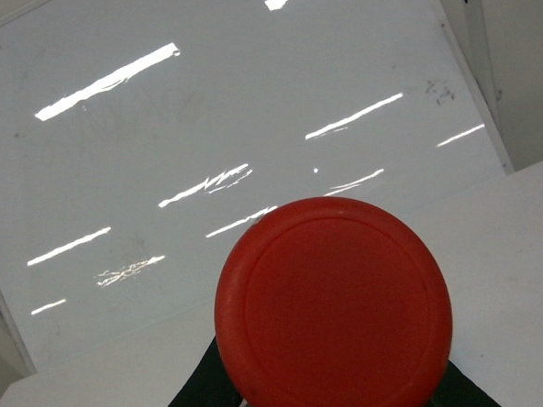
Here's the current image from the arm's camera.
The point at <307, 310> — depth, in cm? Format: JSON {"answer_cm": 6.4}
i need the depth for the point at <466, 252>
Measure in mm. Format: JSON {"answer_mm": 608}
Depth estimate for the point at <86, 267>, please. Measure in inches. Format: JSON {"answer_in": 32.7}
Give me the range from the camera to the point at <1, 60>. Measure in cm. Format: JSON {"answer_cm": 84.5}
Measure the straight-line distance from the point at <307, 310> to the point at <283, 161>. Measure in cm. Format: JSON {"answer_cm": 72.8}
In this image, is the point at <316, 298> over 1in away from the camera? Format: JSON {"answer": true}
